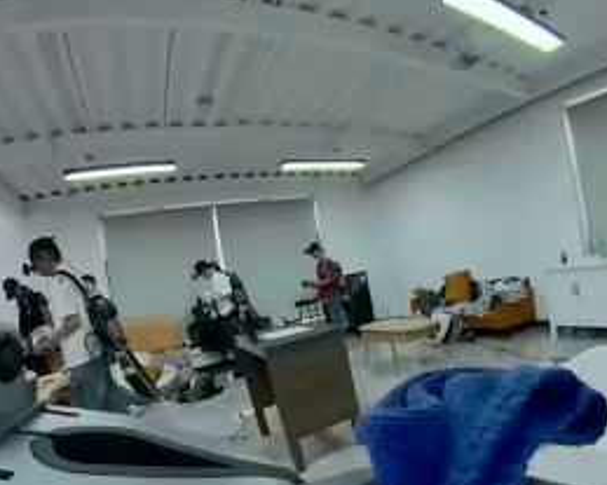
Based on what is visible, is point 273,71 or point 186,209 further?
point 186,209

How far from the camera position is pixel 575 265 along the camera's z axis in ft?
8.68

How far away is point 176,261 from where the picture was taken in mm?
5448

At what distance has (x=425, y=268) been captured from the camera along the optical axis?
16.815 ft

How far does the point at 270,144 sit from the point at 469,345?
3.41 m

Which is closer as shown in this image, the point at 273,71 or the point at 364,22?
the point at 364,22

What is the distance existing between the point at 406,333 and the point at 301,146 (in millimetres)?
2811

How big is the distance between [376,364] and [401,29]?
3.20m

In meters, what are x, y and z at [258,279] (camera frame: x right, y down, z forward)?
(-0.672, 0.550, 5.547)

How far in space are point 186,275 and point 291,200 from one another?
192.9 centimetres

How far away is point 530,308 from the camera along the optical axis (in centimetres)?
343.0

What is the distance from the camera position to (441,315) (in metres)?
3.81

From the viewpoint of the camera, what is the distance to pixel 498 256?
3.94 meters

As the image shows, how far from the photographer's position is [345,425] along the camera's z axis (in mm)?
2270

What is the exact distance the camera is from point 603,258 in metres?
2.55

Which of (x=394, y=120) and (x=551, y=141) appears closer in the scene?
(x=551, y=141)

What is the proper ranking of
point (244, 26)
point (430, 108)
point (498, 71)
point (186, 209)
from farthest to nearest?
point (186, 209), point (430, 108), point (498, 71), point (244, 26)

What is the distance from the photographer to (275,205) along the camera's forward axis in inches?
226.39

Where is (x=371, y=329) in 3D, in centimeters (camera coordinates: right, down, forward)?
(65.3, 86.9, 348.6)

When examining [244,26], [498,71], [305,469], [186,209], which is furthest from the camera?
[186,209]

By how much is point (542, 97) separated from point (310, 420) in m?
3.96

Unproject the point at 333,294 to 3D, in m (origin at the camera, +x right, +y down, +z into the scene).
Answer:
(0.417, 0.736, 5.155)

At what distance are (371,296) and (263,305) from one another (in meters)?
1.93
